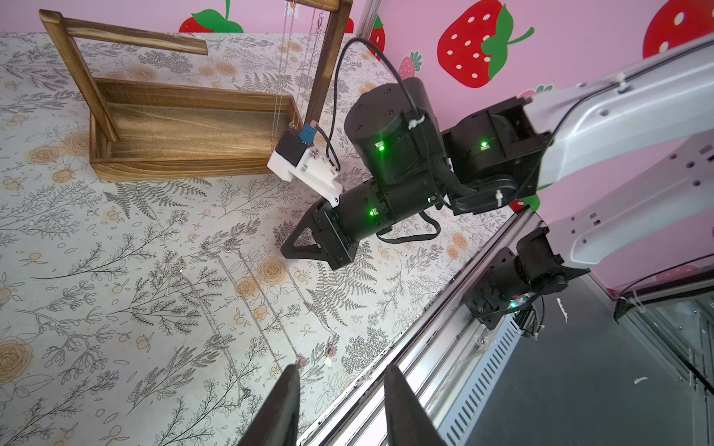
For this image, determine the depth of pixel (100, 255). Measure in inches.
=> About 11.9 in.
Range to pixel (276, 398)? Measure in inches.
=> About 3.0 in.
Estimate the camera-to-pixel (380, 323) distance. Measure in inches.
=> About 15.0 in.
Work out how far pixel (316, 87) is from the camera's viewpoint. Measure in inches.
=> About 14.3 in.
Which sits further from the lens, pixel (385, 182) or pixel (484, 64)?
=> Pixel (484, 64).
